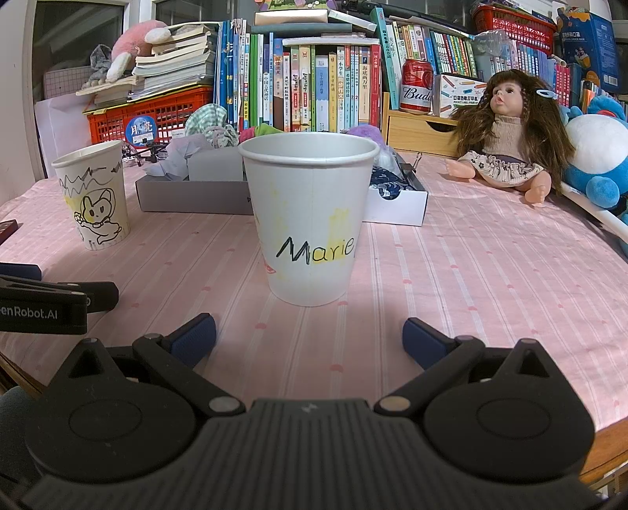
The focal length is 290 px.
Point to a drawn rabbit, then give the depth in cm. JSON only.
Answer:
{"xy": [96, 212], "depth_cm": 20.5}

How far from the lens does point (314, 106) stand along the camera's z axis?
0.583 meters

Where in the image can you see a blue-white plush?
[596,156]

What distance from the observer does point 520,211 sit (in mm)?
309

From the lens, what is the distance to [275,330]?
0.153 m

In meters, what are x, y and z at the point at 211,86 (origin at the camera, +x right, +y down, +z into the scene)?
(-0.214, -0.354, 0.534)

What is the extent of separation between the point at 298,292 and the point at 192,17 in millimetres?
1032

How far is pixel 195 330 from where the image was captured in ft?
0.363

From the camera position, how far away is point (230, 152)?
0.307 m

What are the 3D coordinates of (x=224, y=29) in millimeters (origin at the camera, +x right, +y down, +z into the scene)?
(-181, -464, 463)

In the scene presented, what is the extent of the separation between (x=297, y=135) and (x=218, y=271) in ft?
0.348

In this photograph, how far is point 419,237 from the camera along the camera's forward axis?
0.803 feet

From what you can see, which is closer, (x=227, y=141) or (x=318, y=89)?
(x=227, y=141)

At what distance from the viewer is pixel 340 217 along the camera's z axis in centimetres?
14.0

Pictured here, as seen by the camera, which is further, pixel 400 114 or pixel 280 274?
pixel 400 114

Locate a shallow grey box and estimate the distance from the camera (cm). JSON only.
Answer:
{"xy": [188, 195], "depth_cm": 26.8}

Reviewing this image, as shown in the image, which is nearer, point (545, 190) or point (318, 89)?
point (545, 190)

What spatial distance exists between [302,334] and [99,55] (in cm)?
91.6

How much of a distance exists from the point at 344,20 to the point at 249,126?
12.39 inches

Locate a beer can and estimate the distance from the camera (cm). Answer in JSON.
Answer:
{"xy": [415, 86], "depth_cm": 48.4}

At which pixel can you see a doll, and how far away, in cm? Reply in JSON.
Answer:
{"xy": [506, 137], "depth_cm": 37.5}

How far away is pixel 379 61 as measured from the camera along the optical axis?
1.573ft

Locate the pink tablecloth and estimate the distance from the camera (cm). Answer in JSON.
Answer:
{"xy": [471, 255], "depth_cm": 22.1}
